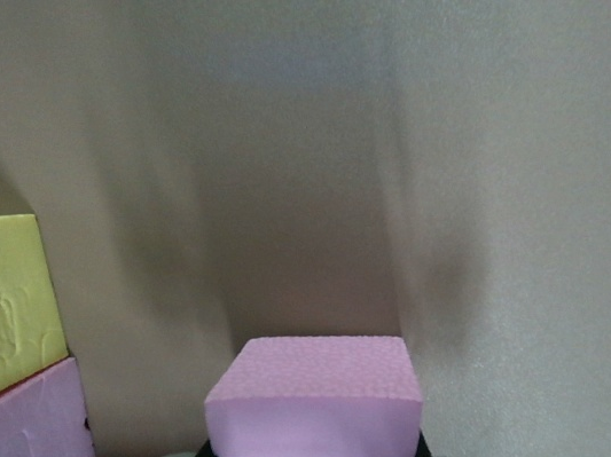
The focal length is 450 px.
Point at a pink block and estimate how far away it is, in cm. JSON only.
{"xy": [314, 417], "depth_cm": 12.1}
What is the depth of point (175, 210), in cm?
17.5
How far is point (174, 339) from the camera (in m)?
0.189
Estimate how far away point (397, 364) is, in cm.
14.5
